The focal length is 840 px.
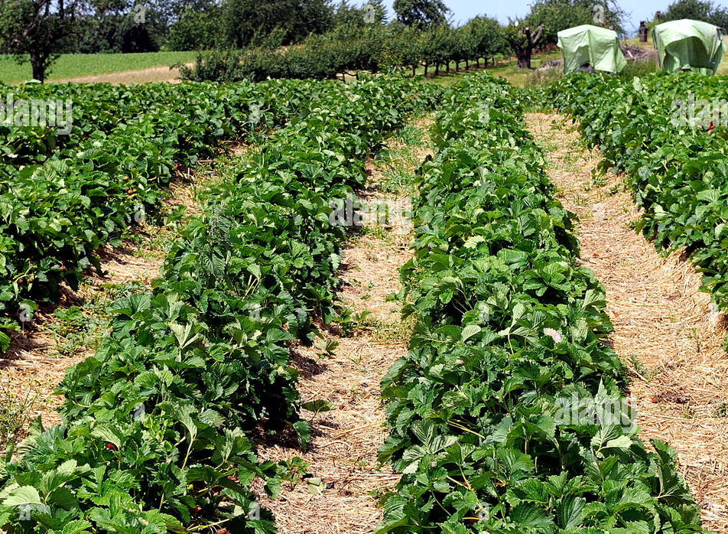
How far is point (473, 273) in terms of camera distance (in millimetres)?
5368

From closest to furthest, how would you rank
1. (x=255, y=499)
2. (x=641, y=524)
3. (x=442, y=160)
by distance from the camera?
(x=641, y=524), (x=255, y=499), (x=442, y=160)

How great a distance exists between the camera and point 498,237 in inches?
239

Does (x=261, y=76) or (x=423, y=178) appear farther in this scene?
(x=261, y=76)

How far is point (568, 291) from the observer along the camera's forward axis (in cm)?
530

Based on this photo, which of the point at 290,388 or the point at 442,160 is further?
the point at 442,160

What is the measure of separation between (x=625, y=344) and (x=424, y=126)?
1173 cm

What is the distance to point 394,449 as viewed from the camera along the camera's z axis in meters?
4.14

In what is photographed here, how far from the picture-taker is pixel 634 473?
344 centimetres

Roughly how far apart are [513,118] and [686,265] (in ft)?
21.7

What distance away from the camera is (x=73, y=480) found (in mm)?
3266

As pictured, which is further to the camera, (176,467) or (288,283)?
(288,283)

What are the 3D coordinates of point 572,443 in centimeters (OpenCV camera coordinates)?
(86, 73, 350)

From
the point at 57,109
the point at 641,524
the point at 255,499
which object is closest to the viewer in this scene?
the point at 641,524

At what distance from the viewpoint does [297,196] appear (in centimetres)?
816

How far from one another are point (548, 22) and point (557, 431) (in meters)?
49.4

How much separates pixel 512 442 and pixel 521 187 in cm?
435

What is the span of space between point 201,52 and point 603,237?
28.3m

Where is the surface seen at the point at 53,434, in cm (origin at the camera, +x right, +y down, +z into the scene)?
(-134, 72, 365)

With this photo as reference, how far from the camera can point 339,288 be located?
7836mm

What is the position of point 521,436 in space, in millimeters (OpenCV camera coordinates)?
(662, 710, 3540)

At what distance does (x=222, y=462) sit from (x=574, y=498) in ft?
5.02

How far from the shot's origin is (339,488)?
187 inches
